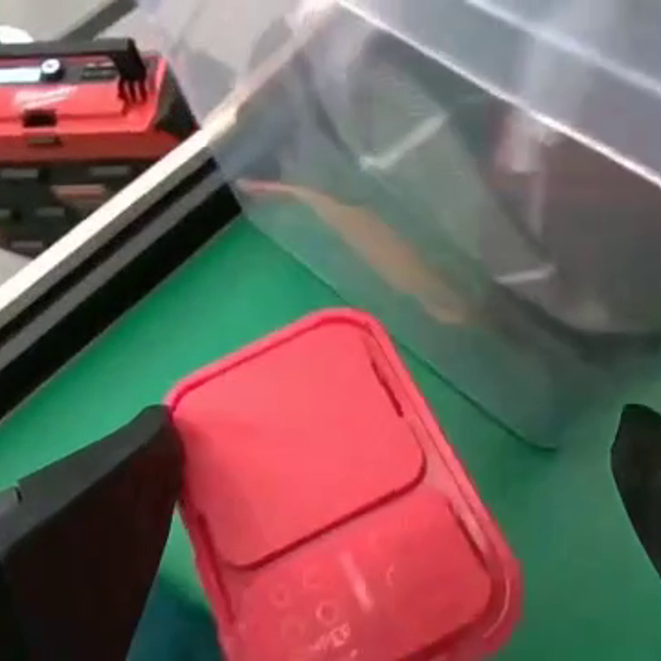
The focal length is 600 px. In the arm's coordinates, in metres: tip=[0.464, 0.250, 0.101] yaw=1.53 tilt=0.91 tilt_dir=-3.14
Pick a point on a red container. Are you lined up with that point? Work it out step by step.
Red container: at (346, 487)
Where the gripper would land if lowered vertically: (396, 440)
Error right in the picture ≈ -0.009 m
Error up in the picture ≈ -0.008 m
Picture right, in the arm's axes = (cos(yaw), sin(yaw)) = (cos(1.53), sin(1.53)) = (0.041, 0.999)
Picture up, in the arm's axes = (-sin(yaw), cos(yaw)) = (-0.999, 0.041)
Move = error right × picture right + error up × picture up = -0.009 × (0.041, 0.999) + (-0.008) × (-0.999, 0.041) = (0.008, -0.009) m
New position = tip + move = (0.464, 0.250) + (0.008, -0.009) = (0.472, 0.241) m
Distance to move = √(0.008² + (-0.009)²) = 0.012 m
Lined up (within 0.02 m)? 0.012 < 0.02, so yes
